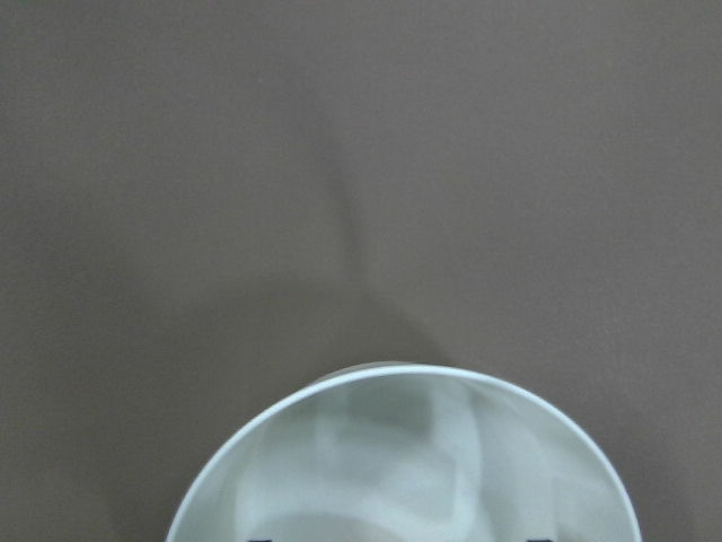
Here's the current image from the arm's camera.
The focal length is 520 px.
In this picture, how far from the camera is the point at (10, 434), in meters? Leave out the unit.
0.161
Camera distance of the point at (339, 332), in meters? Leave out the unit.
0.165
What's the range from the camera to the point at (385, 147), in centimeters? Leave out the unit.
16.0
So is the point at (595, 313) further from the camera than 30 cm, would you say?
no
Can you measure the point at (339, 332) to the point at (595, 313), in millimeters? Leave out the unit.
83
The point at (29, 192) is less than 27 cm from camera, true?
yes
